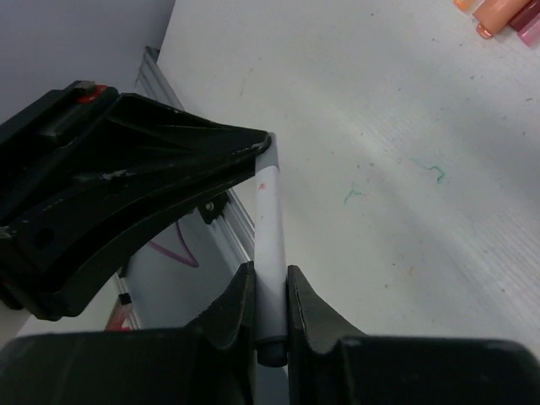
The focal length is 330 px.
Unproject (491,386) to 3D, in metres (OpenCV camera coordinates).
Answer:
(0.019, 0.016, 0.030)

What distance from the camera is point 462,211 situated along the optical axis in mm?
276

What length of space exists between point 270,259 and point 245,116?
1.216ft

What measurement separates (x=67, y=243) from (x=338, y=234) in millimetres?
288

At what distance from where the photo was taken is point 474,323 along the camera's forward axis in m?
0.28

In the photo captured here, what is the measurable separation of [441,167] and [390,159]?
4.9cm

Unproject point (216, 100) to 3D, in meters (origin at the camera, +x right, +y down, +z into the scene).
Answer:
(-0.094, -0.166, 0.515)

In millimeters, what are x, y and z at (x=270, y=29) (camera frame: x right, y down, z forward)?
(-8, -226, 416)

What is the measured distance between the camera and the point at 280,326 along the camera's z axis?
0.11 metres

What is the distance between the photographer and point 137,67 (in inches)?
26.87

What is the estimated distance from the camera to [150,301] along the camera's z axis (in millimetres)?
769

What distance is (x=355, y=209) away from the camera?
1.157 ft

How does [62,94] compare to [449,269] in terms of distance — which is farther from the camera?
[449,269]

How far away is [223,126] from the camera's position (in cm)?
18.2

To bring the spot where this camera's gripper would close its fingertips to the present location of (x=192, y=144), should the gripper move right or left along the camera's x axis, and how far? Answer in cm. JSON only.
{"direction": "left", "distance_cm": 4.2}

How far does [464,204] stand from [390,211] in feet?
0.22

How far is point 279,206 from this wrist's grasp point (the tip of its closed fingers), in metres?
0.02

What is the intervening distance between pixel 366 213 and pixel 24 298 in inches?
11.40

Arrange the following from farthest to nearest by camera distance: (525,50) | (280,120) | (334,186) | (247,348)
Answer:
(280,120) > (334,186) > (525,50) > (247,348)

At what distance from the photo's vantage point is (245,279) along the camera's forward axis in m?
0.11

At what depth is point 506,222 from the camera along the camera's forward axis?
0.25m

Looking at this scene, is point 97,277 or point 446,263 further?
point 446,263

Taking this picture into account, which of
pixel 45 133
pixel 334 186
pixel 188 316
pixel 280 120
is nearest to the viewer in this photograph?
pixel 45 133

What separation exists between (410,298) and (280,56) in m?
0.31

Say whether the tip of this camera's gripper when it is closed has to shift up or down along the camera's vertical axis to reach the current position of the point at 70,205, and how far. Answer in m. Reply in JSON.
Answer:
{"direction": "up", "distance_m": 0.019}

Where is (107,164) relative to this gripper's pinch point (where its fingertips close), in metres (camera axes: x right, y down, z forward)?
(-0.080, -0.039, 0.009)

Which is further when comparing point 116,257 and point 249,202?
point 249,202
